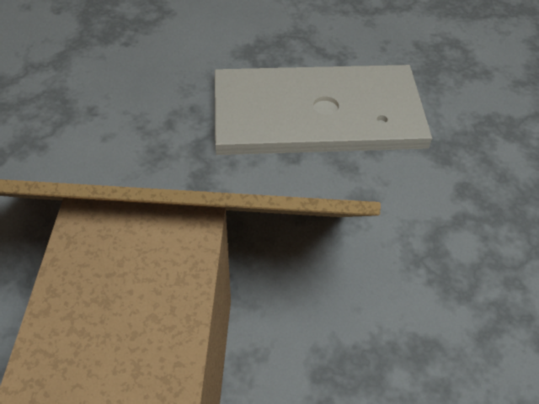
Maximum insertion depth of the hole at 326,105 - 3 mm
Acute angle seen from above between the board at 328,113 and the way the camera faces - 85°
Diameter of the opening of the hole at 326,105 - 15 mm
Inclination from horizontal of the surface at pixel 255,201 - 36°
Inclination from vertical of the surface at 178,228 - 90°
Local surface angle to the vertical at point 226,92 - 90°
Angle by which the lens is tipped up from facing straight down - 37°
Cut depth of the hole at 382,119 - 4 mm
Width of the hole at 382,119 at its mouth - 6 mm
